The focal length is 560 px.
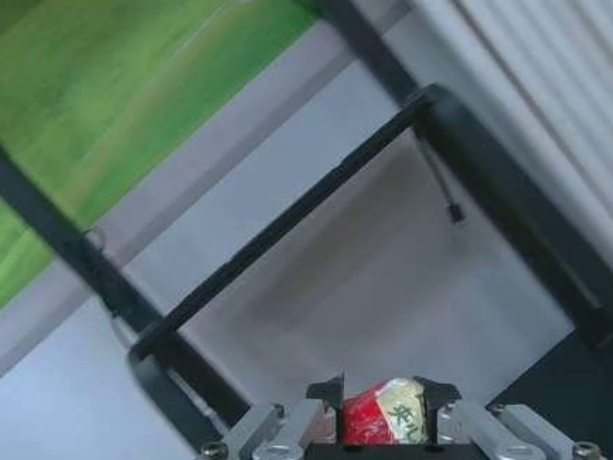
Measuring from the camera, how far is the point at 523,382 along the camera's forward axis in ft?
3.016

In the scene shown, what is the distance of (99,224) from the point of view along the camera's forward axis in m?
0.955

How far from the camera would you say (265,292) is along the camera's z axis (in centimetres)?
96.1

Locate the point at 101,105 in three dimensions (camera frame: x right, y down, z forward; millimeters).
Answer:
(-327, -199, 932)

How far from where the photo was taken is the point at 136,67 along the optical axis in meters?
0.925

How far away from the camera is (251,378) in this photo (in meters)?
0.983

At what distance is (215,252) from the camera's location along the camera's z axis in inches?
37.78

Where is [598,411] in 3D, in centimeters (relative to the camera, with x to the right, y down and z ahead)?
(41.3, 25.6, 73.3)

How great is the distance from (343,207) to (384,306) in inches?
7.45

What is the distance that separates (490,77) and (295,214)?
14.48 inches

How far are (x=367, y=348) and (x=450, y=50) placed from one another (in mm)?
512

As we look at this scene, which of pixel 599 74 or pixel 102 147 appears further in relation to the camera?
pixel 102 147

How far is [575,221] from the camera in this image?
83.6cm

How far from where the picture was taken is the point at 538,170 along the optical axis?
835 mm

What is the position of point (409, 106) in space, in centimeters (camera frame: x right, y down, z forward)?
(12.1, -14.3, 64.7)

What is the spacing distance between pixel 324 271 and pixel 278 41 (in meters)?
0.383

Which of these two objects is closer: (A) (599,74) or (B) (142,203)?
(A) (599,74)

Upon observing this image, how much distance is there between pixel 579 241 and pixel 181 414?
551mm

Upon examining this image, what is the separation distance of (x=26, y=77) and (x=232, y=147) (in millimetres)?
339

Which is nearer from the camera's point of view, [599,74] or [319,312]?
[599,74]

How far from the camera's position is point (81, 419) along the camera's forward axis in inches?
39.19
